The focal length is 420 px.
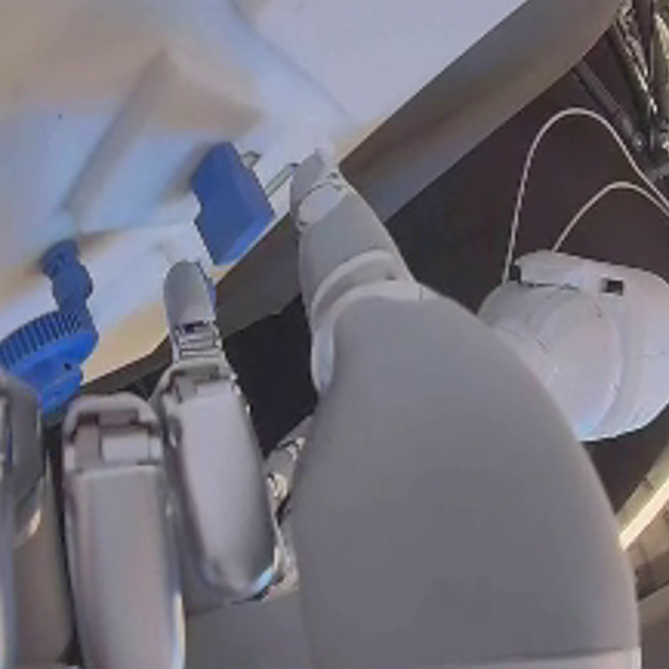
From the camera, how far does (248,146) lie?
142 millimetres

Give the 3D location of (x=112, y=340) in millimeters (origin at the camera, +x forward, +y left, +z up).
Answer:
(238, 139, -2)

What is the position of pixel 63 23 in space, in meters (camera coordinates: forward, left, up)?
(0.059, 0.049, 0.047)

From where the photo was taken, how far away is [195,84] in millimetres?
98

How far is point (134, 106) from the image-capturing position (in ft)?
0.298

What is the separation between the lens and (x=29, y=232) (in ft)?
0.326

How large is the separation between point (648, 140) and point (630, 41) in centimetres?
14.0

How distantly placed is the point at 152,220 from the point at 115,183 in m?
0.031

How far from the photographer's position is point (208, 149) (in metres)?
0.126

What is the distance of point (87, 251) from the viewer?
134 millimetres

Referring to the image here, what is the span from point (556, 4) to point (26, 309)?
336 millimetres

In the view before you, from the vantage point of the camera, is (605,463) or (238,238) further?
(605,463)

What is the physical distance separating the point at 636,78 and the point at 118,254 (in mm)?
791

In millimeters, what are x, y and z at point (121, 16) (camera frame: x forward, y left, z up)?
(68, 42, 52)

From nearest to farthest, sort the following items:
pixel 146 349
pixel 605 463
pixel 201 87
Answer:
pixel 201 87 → pixel 146 349 → pixel 605 463

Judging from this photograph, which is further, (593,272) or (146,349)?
(146,349)

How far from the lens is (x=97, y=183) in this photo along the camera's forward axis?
3.97 inches

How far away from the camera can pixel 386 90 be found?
0.599ft

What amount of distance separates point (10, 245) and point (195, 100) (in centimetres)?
6.3

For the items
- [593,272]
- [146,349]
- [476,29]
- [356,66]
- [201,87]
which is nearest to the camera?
[201,87]

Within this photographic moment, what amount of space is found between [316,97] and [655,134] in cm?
68.6

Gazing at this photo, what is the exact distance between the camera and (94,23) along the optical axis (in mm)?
64

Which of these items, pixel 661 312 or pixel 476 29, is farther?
pixel 661 312
